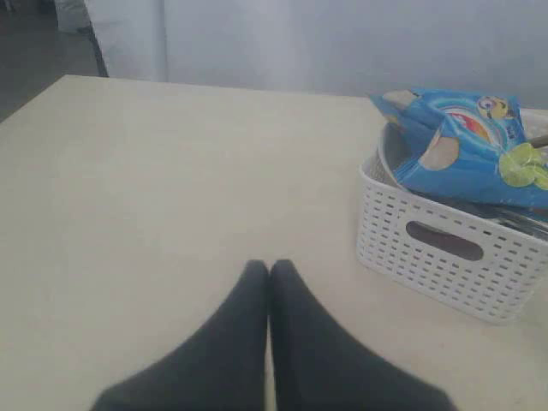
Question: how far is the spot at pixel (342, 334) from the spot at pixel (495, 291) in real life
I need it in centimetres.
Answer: 25.9 centimetres

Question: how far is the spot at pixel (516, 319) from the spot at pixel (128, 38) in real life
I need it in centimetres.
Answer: 73.3 centimetres

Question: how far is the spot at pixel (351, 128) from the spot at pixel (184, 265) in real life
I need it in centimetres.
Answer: 30.5 centimetres

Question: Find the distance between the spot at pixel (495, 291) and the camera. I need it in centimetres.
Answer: 29.2 centimetres

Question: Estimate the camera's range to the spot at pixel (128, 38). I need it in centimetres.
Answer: 76.9 centimetres

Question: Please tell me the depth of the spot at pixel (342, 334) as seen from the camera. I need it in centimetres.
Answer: 7.8 centimetres

